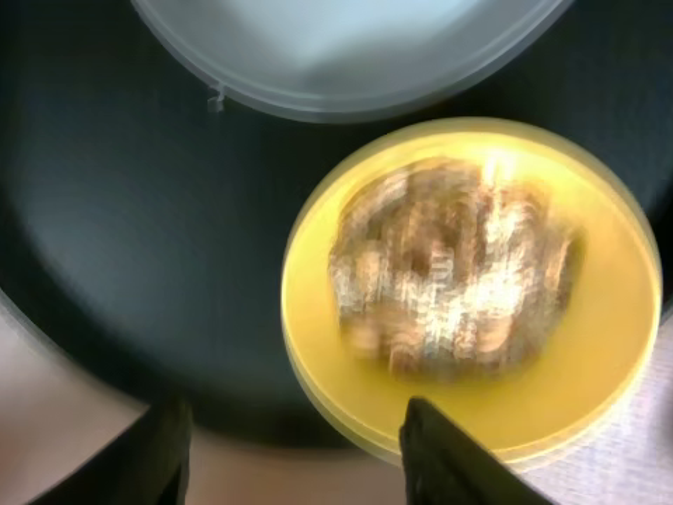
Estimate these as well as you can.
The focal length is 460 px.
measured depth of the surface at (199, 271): 221 millimeters
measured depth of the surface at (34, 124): 213 millimeters
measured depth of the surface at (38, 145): 215 millimeters
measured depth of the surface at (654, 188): 184 millimeters
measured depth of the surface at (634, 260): 156 millimeters
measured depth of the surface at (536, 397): 181 millimeters
